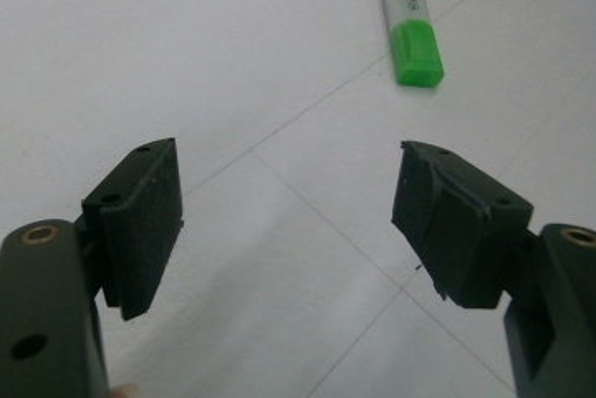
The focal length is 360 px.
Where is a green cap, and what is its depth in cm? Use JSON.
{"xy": [414, 47], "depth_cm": 19.9}
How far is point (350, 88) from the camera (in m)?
0.199
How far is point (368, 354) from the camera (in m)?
0.131
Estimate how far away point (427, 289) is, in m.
0.144
